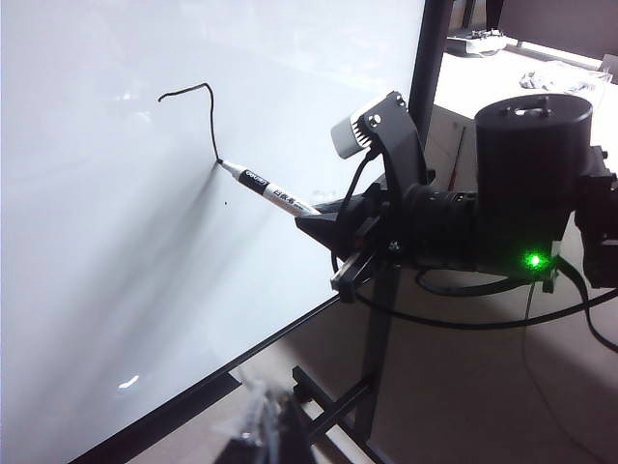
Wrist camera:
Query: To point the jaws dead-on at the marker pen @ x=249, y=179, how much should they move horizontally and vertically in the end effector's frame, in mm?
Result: You'd move 56 mm to the left and 73 mm down.
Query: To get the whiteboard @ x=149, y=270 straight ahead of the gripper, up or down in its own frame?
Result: Move down.
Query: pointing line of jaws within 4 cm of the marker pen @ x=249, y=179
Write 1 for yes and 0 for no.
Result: 0
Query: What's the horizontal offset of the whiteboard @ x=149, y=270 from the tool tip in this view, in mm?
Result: Looks like 154 mm to the left.
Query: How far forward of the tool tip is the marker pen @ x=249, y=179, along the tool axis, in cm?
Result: Still 31.3 cm.
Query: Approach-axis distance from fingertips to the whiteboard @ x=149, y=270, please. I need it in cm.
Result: 28.5 cm.
